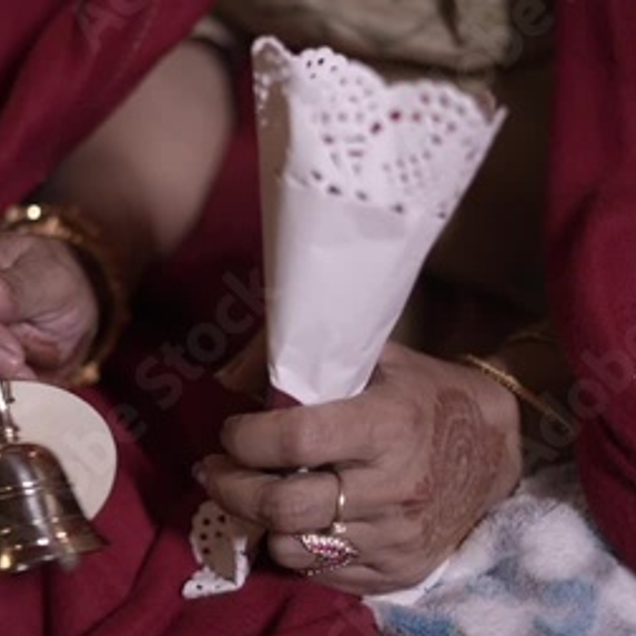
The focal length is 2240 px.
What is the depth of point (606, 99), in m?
0.653
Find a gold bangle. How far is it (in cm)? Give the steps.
Pixel: (92, 266)
Edge pixels: (46, 205), (112, 352)
Size in the image = sqrt((112 - 46)^2 + (352 - 205)^2) = 161 px
Actual size ≈ 5.3 cm
Distance from the camera = focal length * actual size / size in the image = 2240 * 5.3 / 161 = 73.7 cm
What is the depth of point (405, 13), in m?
0.719
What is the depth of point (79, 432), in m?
0.662
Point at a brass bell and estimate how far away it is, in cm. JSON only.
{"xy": [18, 495], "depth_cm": 62.2}
